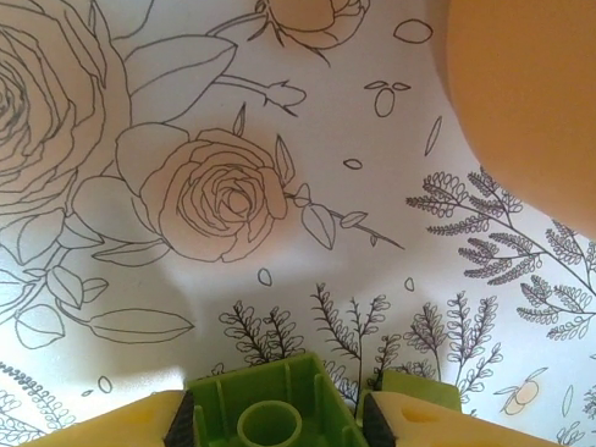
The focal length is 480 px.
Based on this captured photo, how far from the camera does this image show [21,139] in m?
0.075

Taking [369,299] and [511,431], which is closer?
[511,431]

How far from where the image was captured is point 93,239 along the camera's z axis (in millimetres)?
85

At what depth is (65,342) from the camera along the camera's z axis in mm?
90

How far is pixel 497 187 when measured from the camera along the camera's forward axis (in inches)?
4.55

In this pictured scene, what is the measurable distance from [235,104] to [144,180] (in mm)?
21

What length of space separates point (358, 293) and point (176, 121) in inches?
2.25

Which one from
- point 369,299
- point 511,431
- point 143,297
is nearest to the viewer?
point 511,431

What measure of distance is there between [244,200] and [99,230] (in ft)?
0.091

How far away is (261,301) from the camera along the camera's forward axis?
10.3 cm

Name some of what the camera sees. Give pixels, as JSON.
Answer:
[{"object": "green lego", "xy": [269, 445]}]

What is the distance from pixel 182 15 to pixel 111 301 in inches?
2.11

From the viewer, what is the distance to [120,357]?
0.313 feet

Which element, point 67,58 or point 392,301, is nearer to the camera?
point 67,58

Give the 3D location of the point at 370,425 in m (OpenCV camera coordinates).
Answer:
(0.013, 0.037, 0.085)

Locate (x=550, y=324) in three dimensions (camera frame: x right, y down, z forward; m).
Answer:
(0.074, 0.030, 0.143)

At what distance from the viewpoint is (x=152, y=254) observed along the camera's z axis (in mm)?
90

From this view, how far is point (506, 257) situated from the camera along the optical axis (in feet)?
0.412
